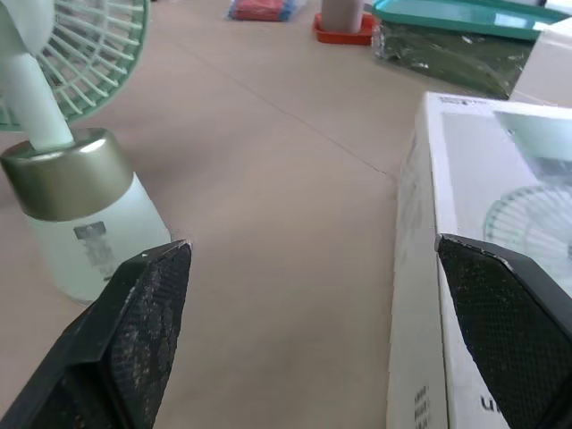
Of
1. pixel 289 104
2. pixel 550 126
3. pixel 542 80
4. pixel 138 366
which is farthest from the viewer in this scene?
pixel 289 104

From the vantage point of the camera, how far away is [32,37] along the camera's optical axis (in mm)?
165

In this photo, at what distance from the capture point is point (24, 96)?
17.0cm

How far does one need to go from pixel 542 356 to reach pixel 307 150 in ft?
1.017

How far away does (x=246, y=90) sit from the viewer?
1.474 feet

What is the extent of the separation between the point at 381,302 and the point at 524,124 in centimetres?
15.0

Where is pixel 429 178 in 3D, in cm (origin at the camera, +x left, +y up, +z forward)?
(-7.8, 2.1, 19.4)

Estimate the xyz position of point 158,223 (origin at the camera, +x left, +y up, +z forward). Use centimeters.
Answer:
(8.9, -0.5, 23.9)

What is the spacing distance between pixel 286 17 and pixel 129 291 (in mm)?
700

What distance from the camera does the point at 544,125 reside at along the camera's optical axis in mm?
228

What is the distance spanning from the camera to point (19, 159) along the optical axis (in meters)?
0.178

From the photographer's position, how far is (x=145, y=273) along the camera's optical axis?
0.234 ft

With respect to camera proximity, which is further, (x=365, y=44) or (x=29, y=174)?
(x=365, y=44)

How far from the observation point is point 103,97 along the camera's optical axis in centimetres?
22.3

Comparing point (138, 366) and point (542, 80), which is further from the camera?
point (542, 80)

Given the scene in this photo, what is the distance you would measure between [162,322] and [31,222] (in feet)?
0.559

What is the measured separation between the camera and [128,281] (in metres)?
0.069

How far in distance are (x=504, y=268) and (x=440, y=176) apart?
0.125 metres

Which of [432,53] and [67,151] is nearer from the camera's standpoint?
[67,151]

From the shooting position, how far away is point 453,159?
0.656ft

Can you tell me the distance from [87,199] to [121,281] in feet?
0.490

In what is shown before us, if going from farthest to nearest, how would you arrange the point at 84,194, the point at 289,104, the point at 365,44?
the point at 365,44
the point at 289,104
the point at 84,194

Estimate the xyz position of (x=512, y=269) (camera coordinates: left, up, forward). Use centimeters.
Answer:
(-4.5, -1.1, 7.0)
